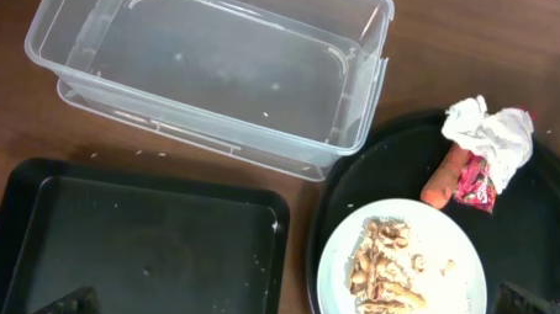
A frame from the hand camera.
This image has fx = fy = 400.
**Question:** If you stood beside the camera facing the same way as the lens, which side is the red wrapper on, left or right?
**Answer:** right

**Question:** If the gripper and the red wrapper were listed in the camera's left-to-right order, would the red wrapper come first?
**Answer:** no

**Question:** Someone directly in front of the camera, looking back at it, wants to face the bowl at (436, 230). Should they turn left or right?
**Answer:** left

